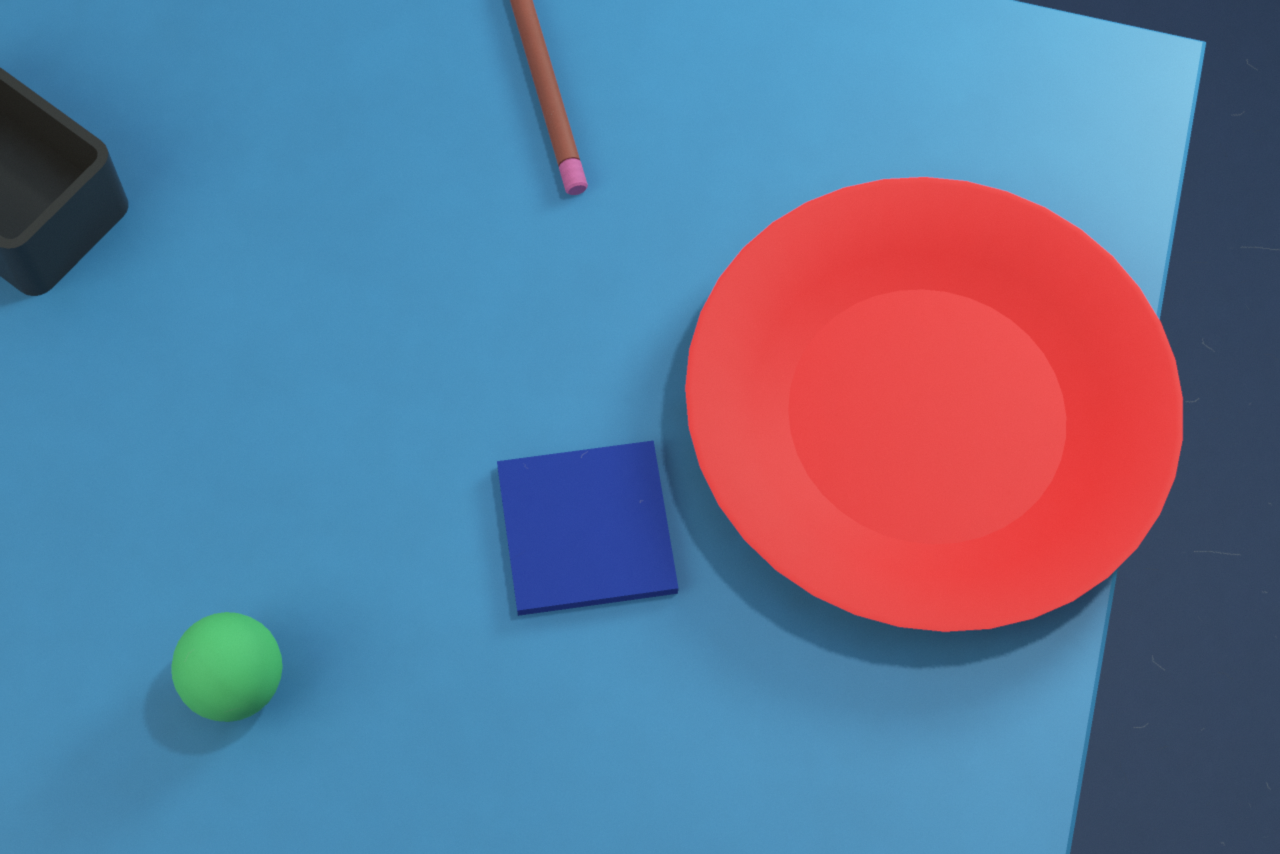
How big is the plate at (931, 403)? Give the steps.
Physical size: about 20.6 cm
Opposite edges: (704, 307), (1164, 501)
Apparent size = sqrt((1164 - 704)^2 + (501 - 307)^2) = 499 px
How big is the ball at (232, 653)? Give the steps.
Physical size: about 4.2 cm
Opposite edges: (202, 716), (250, 618)
Apparent size = sqrt((250 - 202)^2 + (716 - 618)^2) = 109 px
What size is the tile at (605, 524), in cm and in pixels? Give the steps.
Physical size: about 6.6 cm
Opposite edges: (507, 538), (665, 516)
Apparent size = sqrt((665 - 507)^2 + (538 - 516)^2) = 160 px
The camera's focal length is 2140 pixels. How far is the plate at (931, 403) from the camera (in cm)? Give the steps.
Depth = focal length * physical size / apparent size = 2140 * 20.6 / 499 = 88.3 cm
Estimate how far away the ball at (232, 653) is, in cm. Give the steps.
Depth = focal length * physical size / apparent size = 2140 * 4.2 / 109 = 82.5 cm
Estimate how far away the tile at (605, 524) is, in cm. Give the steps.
Depth = focal length * physical size / apparent size = 2140 * 6.6 / 160 = 88.3 cm
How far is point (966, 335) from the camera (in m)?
0.924
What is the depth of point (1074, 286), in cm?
92.1
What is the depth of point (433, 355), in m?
0.919
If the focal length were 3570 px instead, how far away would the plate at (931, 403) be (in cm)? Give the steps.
Depth = focal length * physical size / apparent size = 3570 * 20.6 / 499 = 147.4 cm
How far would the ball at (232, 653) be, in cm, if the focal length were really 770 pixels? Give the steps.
Depth = focal length * physical size / apparent size = 770 * 4.2 / 109 = 29.7 cm
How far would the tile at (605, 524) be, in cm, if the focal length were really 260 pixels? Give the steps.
Depth = focal length * physical size / apparent size = 260 * 6.6 / 160 = 10.7 cm
